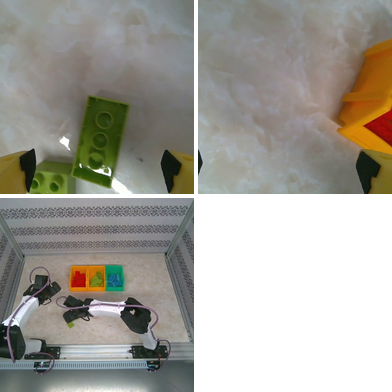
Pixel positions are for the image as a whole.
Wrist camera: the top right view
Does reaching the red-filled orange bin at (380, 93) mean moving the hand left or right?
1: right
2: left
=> 1
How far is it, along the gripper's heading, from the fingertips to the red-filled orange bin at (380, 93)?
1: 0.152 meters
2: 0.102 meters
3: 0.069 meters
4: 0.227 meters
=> 2
